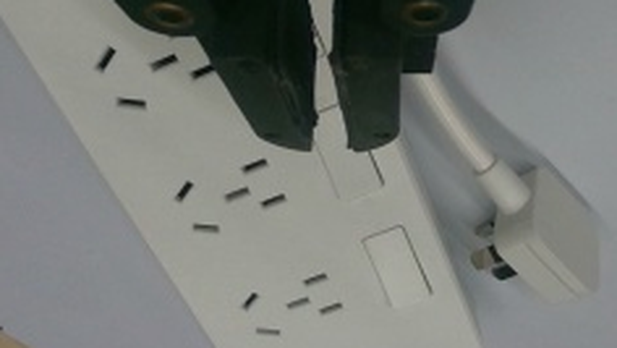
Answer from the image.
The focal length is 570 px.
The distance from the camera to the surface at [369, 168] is 17 centimetres.
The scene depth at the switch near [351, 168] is 17 centimetres.
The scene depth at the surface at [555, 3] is 17 centimetres.
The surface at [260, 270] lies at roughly 19 centimetres from the camera.
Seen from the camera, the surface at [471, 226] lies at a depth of 21 centimetres.
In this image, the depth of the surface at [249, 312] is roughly 19 centimetres.
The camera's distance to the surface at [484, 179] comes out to 17 centimetres.
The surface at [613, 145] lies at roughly 19 centimetres from the camera.
